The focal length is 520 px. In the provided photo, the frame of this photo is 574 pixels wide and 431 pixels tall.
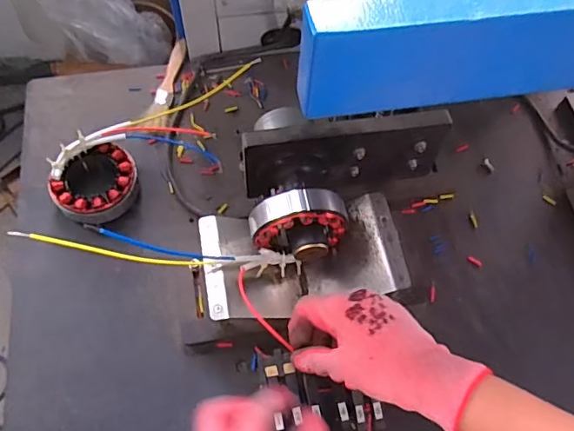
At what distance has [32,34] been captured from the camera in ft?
4.128

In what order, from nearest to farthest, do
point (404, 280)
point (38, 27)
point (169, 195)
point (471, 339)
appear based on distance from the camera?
point (404, 280) → point (471, 339) → point (169, 195) → point (38, 27)

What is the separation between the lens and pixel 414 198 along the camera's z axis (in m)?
0.575

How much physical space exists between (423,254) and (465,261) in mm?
45

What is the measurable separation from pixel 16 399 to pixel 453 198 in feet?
1.567

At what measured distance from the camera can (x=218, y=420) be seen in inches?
13.90

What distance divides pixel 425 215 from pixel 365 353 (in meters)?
0.247

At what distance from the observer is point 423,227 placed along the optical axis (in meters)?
0.560

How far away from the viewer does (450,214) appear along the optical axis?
1.867ft

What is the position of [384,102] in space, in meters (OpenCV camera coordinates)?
(0.043, -0.050, 0.226)

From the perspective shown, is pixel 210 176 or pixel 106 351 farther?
pixel 210 176

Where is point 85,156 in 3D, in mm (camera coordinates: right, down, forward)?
(-218, -63, 557)

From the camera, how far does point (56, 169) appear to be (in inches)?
20.70

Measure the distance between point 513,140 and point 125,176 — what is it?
447 mm

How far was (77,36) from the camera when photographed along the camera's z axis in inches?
48.45

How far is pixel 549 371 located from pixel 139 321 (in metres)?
0.399

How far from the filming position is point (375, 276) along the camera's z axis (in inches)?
18.58

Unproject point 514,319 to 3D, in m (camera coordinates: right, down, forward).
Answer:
(0.229, 0.105, 0.520)

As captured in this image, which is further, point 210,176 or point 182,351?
point 210,176

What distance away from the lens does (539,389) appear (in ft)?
1.627

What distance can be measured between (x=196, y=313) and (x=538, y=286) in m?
0.348

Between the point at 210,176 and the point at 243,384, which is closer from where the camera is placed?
the point at 243,384

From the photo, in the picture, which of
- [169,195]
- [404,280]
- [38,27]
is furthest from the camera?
[38,27]
